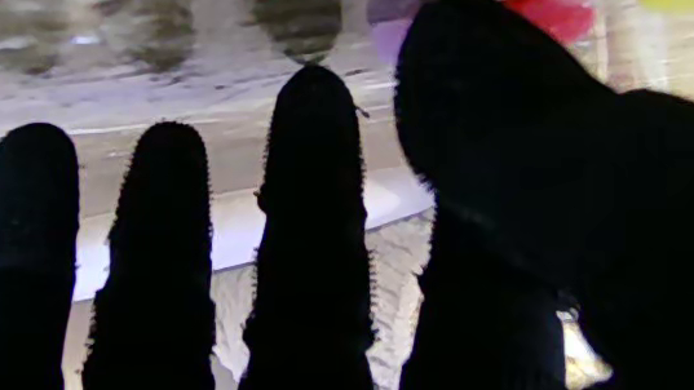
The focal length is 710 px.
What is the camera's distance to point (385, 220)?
0.459 metres

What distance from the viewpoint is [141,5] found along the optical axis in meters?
0.080

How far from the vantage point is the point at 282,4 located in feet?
0.292

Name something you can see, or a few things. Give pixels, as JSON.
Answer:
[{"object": "red candy", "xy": [547, 13]}]

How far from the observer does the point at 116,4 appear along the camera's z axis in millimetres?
78

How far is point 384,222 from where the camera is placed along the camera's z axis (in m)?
0.458
